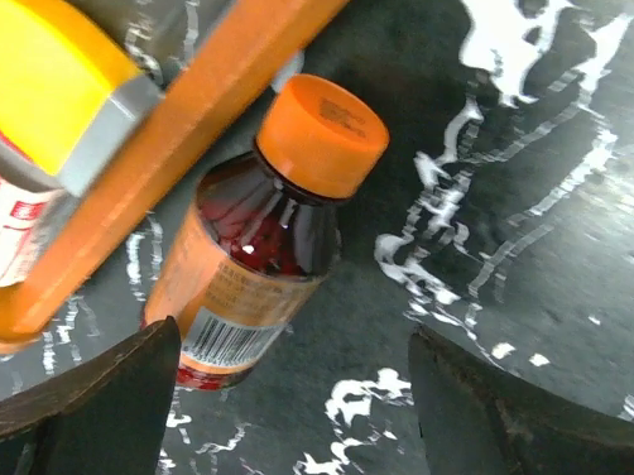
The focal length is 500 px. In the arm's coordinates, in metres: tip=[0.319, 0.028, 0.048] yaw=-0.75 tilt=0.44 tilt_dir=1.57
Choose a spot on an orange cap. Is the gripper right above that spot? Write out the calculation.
Orange cap: at (322, 138)
Going straight down, the gripper lands at: (291, 331)
Gap right in the picture ≈ 0.011 m
Gap up in the picture ≈ 0.063 m
Picture right, in the arm's axes = (cos(yaw), sin(yaw)) = (cos(-0.75), sin(-0.75)) = (0.732, -0.682)
Picture up, in the arm's axes = (-sin(yaw), cos(yaw)) = (0.682, 0.732)
Move = gap right × picture right + gap up × picture up = 0.011 × (0.732, -0.682) + 0.063 × (0.682, 0.732) = (0.051, 0.039) m
Target = tip + move = (0.319, 0.028) + (0.051, 0.039) = (0.370, 0.067) m
Length of the move = √(0.051² + 0.039²) = 0.064 m
Lined up (within 0.02 m)? 0.064 ≥ 0.02, so no
